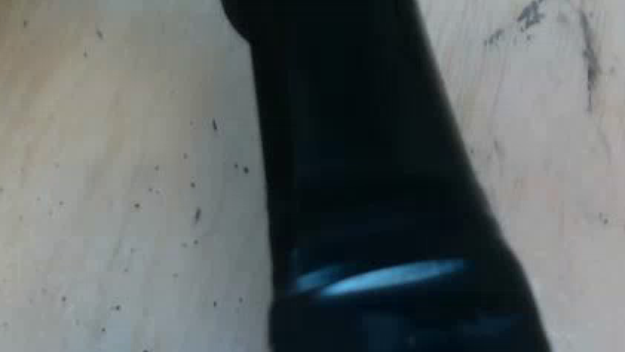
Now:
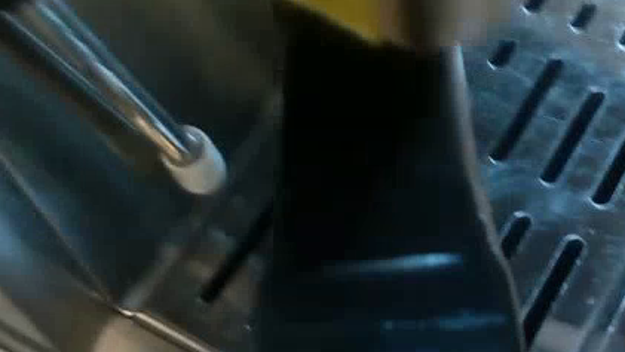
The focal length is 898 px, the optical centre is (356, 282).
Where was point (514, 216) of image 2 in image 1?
out of view
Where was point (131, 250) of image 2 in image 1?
out of view
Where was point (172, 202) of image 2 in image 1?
out of view
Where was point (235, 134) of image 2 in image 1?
out of view
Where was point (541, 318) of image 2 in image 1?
out of view
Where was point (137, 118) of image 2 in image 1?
out of view
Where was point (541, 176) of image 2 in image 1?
out of view
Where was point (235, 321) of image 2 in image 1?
out of view
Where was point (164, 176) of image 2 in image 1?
out of view
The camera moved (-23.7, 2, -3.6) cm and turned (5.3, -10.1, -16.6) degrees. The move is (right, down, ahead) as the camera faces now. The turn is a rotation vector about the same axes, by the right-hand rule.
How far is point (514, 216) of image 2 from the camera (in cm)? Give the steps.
In image 1: out of view, so can't triangulate
Depth ≈ 25.2 cm
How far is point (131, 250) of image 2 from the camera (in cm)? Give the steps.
In image 1: out of view, so can't triangulate
Depth ≈ 24.4 cm
